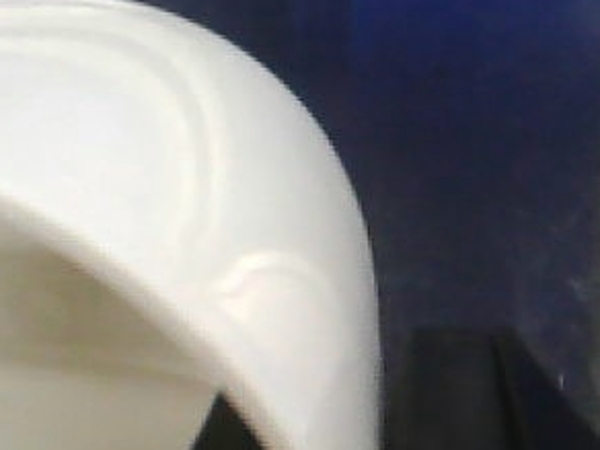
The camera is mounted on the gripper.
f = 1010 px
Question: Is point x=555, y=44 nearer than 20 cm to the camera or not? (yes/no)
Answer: No.

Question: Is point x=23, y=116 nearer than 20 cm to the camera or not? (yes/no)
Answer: Yes.

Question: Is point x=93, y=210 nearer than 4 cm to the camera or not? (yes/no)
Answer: No.

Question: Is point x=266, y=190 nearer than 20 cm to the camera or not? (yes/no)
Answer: Yes.

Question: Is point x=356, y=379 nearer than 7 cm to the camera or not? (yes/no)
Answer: No.

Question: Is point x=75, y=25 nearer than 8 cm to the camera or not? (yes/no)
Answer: No.

